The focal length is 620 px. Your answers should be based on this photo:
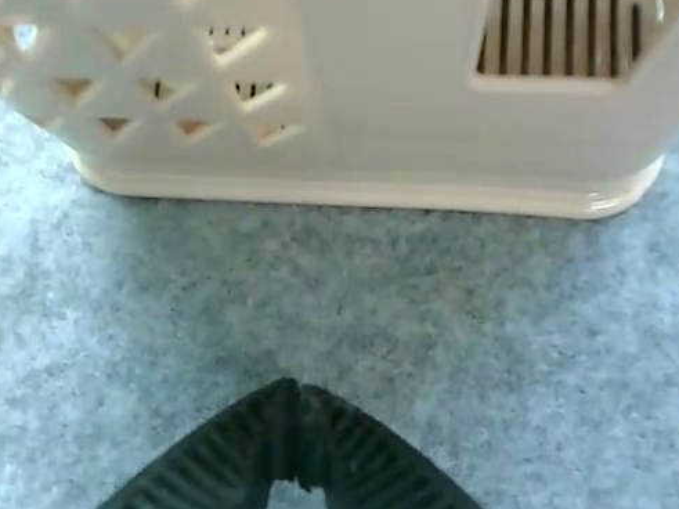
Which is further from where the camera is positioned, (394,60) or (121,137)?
(121,137)

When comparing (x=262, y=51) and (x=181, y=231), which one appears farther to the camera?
(x=181, y=231)

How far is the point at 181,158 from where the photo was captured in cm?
13.8

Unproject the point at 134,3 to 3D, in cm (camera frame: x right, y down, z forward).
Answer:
(-2.7, -3.3, 8.3)

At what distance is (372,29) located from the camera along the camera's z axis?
0.083 metres

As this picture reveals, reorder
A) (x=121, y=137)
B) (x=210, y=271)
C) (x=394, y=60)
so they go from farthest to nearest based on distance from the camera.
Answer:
1. (x=210, y=271)
2. (x=121, y=137)
3. (x=394, y=60)

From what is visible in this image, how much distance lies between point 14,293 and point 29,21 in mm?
85

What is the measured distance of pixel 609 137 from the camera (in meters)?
0.109

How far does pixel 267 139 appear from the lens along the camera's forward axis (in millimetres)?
123

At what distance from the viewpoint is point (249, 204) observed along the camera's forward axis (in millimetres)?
154

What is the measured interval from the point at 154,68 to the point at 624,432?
0.388 feet

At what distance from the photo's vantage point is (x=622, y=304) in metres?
0.140

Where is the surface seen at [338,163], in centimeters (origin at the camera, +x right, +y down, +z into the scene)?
(0.0, -1.9, 13.3)

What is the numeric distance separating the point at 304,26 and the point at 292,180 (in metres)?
0.061

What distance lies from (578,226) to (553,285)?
15mm

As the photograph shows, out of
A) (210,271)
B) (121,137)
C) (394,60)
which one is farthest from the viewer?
(210,271)

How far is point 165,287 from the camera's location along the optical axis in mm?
151

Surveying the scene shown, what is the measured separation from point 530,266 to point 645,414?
0.040 metres

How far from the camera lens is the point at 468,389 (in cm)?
13.9

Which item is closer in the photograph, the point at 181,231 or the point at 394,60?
the point at 394,60

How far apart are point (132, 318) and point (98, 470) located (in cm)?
3.5

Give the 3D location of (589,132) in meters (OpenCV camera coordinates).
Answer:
(0.043, -0.021, 0.108)

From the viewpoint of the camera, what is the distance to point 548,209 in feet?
0.466
